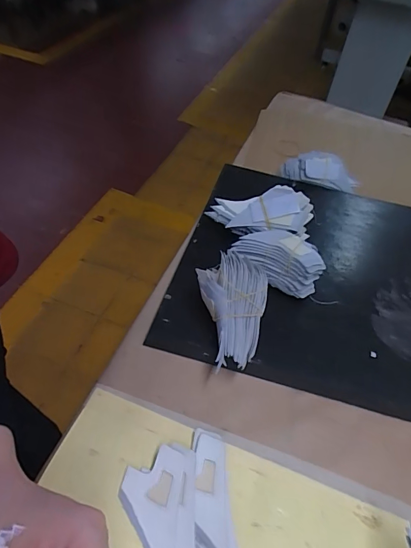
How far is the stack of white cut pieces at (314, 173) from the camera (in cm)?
55.0
